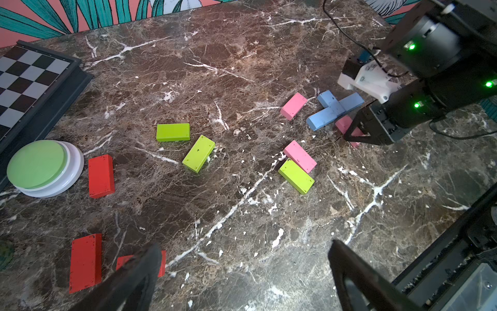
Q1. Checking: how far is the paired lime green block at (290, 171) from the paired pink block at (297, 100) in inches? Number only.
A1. 6.1

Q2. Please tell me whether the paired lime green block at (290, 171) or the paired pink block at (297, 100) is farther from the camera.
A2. paired pink block

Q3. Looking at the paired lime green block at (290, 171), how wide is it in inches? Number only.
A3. 1.3

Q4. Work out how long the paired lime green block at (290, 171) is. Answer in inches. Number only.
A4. 2.4

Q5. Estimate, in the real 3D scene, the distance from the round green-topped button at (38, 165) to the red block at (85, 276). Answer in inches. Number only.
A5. 6.6

